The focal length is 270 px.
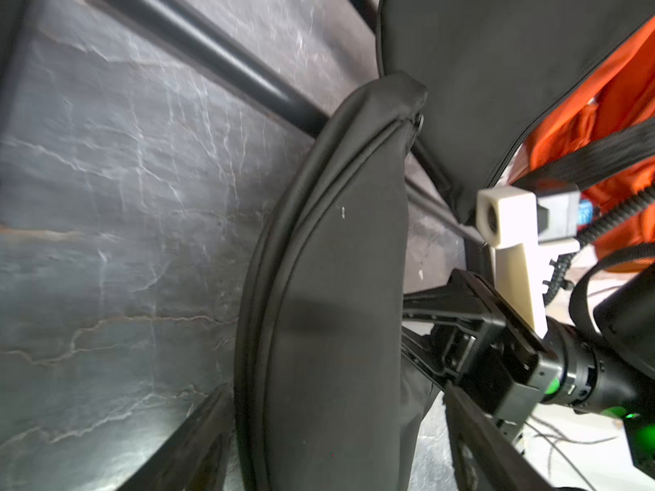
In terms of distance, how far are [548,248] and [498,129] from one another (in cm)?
11.6

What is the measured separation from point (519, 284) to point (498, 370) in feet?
0.167

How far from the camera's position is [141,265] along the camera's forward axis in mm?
118

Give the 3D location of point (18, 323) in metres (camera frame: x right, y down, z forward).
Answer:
(-0.098, 0.023, 0.092)

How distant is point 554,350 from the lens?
0.546 feet

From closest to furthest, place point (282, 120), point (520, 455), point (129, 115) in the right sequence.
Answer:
point (520, 455) → point (129, 115) → point (282, 120)

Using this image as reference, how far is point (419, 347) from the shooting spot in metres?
0.201

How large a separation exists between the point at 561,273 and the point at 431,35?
7.44 inches

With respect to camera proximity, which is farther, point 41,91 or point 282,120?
point 282,120

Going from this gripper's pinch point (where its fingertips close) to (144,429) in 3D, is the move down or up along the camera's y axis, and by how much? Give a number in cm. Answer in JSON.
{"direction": "down", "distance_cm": 1.8}

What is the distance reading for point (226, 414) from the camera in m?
0.091

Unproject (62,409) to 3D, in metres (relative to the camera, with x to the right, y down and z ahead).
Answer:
(-0.089, 0.052, 0.097)

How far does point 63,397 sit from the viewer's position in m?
0.097

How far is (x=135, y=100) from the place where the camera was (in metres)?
0.123

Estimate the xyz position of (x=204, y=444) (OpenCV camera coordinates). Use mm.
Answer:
(-33, 51, 77)

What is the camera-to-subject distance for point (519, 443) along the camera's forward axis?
576mm

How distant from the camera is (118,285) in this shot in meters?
0.111

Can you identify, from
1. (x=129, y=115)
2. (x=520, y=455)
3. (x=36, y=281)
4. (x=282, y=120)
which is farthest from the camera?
(x=282, y=120)

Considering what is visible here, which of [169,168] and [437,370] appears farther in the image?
[437,370]

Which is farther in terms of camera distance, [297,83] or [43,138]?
[297,83]

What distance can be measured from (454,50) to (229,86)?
17.3 cm

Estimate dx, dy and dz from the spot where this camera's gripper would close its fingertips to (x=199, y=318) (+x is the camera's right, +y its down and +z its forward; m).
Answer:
(-0.064, -0.017, 0.036)

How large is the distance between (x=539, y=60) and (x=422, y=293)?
7.14 inches

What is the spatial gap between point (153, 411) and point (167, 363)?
1.7 centimetres

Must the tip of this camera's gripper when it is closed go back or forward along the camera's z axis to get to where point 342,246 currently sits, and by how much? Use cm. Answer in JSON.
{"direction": "forward", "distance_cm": 2.0}

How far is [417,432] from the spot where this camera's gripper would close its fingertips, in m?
0.221

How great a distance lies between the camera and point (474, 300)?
7.05 inches
